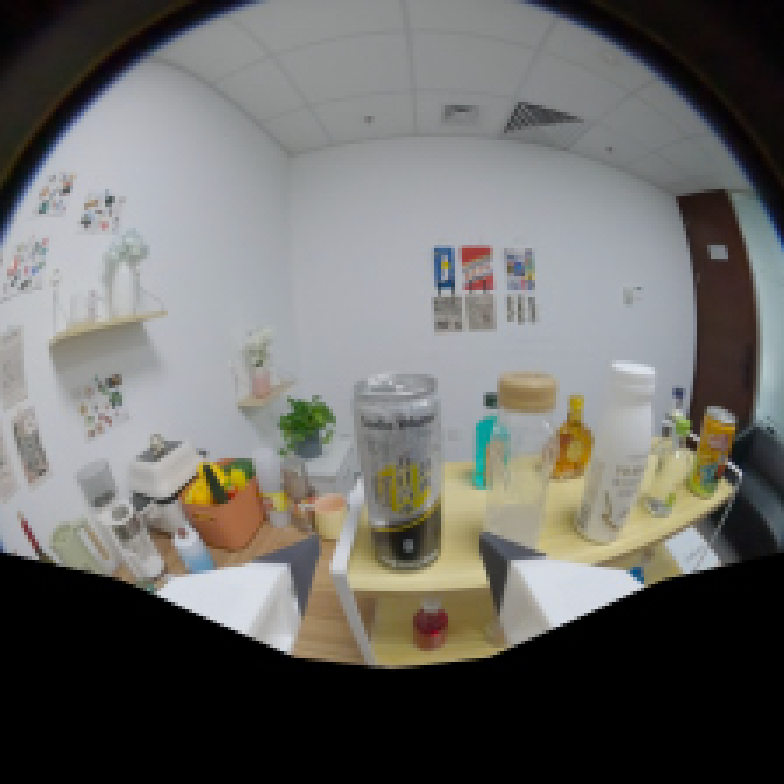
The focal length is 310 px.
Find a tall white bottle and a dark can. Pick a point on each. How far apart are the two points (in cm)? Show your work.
Tall white bottle: at (617, 460), depth: about 17.4 cm
Dark can: at (397, 418), depth: about 16.7 cm
Difference across the image: about 16.5 cm
Depth difference = 17.4 - 16.7 = 0.7 cm
Straight-line distance = sqrt(difference across the image^2 + depth difference^2) = sqrt(16.5^2 + 0.7^2) = 16.5 cm
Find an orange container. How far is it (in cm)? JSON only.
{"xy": [232, 526], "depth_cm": 59.3}
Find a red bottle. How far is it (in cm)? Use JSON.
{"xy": [432, 621], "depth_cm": 24.6}
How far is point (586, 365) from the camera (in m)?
1.897
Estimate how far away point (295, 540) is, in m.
0.671
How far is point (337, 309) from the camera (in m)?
1.938
